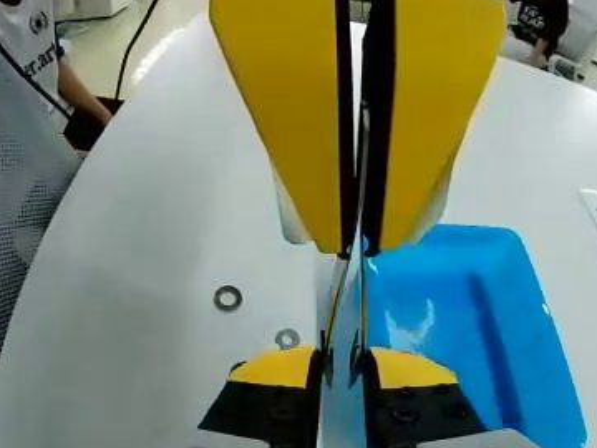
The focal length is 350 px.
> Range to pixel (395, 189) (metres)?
approximately 0.06 metres
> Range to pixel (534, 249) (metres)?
approximately 0.28 metres
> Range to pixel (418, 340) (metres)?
approximately 0.22 metres
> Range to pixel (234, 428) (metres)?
approximately 0.07 metres
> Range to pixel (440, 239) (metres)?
approximately 0.22 metres
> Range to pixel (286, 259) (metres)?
approximately 0.26 metres
